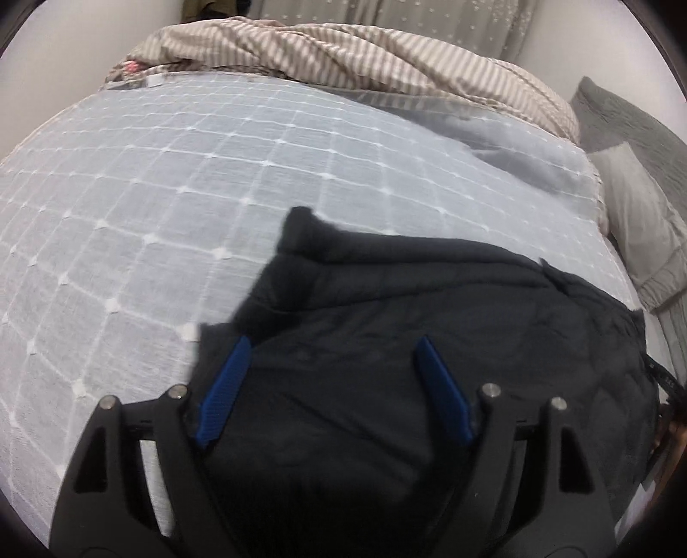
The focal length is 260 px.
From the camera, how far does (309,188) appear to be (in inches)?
10.35

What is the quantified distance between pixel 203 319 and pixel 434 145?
0.502 metres

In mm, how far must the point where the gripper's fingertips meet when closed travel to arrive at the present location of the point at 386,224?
161

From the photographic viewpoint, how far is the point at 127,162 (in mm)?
231

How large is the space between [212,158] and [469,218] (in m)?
0.328

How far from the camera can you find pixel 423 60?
448 millimetres

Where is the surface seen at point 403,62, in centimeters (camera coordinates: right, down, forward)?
(16.5, -51.1, 46.1)

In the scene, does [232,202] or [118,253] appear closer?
[118,253]

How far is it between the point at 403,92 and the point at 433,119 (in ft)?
0.307

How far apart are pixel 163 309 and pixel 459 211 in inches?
13.45

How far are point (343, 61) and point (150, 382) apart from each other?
0.680 m

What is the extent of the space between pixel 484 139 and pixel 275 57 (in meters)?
0.548

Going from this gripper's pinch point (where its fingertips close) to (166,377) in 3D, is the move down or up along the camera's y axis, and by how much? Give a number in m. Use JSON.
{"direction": "down", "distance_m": 0.025}

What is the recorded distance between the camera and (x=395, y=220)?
26.3cm

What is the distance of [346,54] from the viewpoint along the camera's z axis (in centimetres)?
46.2

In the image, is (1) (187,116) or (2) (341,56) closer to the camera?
(1) (187,116)

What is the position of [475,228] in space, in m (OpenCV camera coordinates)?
(0.178, -0.062, 0.298)

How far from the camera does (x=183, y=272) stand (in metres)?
0.173

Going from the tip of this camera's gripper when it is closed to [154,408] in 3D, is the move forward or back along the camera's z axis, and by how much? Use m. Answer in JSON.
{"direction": "back", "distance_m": 0.069}

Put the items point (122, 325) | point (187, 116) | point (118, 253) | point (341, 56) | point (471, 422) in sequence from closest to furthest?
point (471, 422) → point (122, 325) → point (118, 253) → point (187, 116) → point (341, 56)

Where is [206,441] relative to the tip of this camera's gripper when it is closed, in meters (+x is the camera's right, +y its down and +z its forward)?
(-0.038, 0.015, -0.068)

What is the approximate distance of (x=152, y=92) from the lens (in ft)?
1.355

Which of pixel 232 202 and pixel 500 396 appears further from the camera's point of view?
pixel 232 202

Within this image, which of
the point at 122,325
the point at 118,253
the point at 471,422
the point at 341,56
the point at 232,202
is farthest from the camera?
the point at 341,56

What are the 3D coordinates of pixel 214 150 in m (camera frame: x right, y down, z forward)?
(-0.148, -0.156, 0.276)

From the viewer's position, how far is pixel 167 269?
0.558 feet

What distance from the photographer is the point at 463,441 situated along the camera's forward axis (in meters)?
0.062
